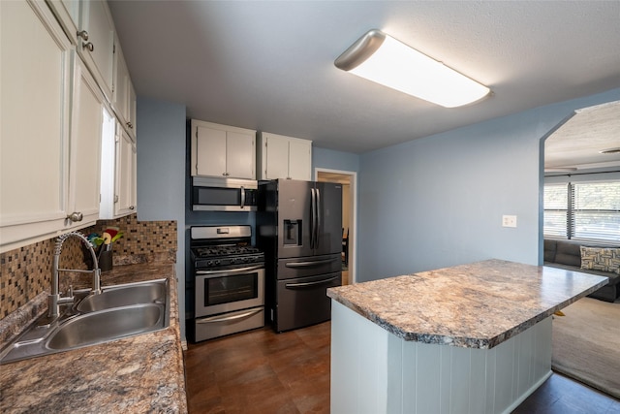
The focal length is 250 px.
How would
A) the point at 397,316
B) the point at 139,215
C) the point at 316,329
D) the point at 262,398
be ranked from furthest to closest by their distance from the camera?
the point at 316,329 → the point at 139,215 → the point at 262,398 → the point at 397,316

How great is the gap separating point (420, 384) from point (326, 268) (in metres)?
1.94

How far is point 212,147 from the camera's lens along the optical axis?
110 inches

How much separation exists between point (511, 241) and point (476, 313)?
182 cm

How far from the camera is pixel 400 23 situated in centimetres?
125

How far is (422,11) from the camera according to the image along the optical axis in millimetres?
1167

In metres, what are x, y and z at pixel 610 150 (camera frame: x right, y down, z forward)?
(4.43, -0.83, 3.72)

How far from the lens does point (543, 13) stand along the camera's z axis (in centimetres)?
118

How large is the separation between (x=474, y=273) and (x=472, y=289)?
457 mm

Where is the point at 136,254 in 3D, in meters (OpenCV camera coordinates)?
(-1.54, 0.42, 2.24)

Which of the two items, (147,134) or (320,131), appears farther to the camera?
(320,131)

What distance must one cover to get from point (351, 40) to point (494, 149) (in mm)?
2122

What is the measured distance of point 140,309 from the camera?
1.36m

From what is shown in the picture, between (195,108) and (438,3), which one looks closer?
(438,3)

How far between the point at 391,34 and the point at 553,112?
193cm

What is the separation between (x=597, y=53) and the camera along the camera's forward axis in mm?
1486

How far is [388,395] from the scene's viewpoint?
1076 mm

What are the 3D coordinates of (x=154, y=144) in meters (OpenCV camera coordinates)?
(-1.39, -0.56, 2.27)

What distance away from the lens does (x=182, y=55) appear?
1.56m

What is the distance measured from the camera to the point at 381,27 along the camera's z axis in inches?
50.3

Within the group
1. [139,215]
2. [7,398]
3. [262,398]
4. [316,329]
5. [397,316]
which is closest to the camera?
[7,398]

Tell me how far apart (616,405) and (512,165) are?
6.38 feet

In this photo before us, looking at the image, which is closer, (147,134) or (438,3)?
(438,3)
